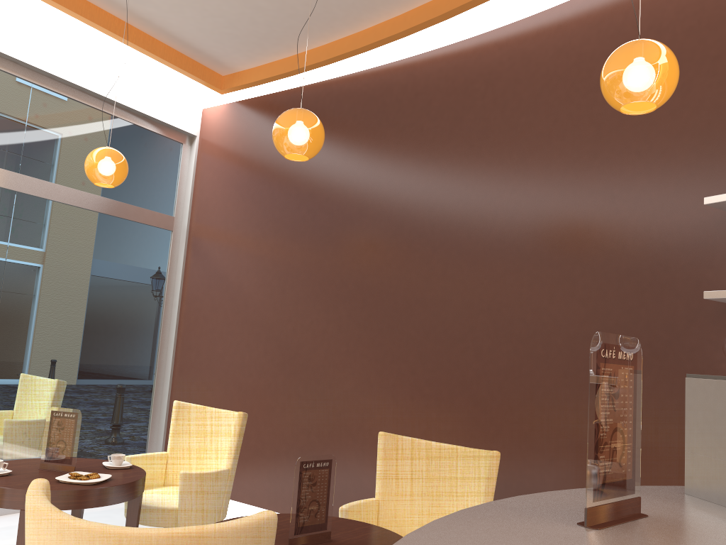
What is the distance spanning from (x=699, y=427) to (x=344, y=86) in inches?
170

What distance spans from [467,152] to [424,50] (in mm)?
1092

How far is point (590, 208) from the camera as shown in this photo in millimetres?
3760

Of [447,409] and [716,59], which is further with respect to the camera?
[447,409]

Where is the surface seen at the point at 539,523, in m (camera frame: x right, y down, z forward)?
(0.37, 0.53, 1.33)

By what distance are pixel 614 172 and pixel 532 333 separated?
3.55 feet

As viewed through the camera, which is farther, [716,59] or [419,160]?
[419,160]

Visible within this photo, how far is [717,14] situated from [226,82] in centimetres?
424

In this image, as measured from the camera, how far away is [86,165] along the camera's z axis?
4460 millimetres

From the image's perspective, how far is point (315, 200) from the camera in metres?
5.41

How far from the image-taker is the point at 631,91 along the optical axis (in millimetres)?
2483

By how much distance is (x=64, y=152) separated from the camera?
530 cm

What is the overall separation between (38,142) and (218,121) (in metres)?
1.74

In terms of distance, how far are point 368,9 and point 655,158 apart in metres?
2.43

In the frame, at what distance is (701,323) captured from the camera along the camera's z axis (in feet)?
10.3

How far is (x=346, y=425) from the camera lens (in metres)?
4.86

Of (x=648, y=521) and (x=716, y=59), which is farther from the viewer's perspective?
(x=716, y=59)

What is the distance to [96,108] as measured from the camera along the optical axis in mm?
5552

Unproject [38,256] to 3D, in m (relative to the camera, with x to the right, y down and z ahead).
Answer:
(-2.63, -0.13, 5.10)

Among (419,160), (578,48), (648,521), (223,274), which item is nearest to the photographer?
(648,521)

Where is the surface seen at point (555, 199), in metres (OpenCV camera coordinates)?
(1.21, -0.46, 3.95)

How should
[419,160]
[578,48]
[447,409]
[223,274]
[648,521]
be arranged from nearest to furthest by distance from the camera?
[648,521] → [578,48] → [447,409] → [419,160] → [223,274]

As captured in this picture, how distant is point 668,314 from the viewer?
10.8 feet
